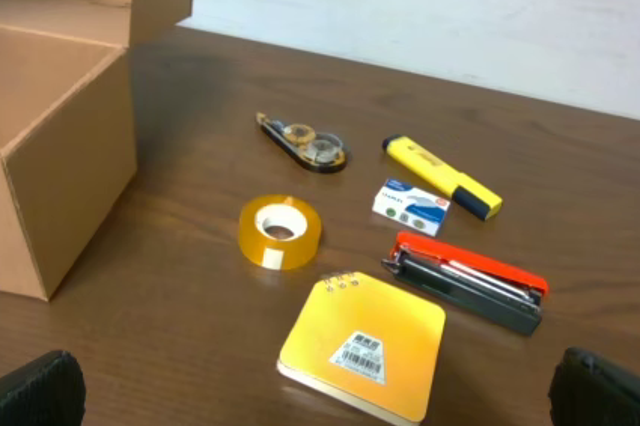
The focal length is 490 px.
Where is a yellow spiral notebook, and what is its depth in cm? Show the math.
Pixel: (360, 352)
Edges: (301, 313), (433, 373)
Size in pixels = √((433 − 301)² + (373 − 313)²) = 145 px
Real size ≈ 7.8 cm
Distance = focal length × real size ÷ size in pixels = 490 × 7.8 ÷ 145 = 26.4 cm
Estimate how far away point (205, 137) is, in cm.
42.7
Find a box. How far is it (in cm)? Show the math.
Pixel: (410, 205)
Edges: (379, 192), (443, 219)
Size in pixels = √((443 − 379)² + (219 − 192)²) = 69 px
Real size ≈ 5.1 cm
Distance = focal length × real size ÷ size in pixels = 490 × 5.1 ÷ 69 = 36.2 cm
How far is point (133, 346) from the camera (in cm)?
26.4
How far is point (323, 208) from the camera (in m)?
0.37
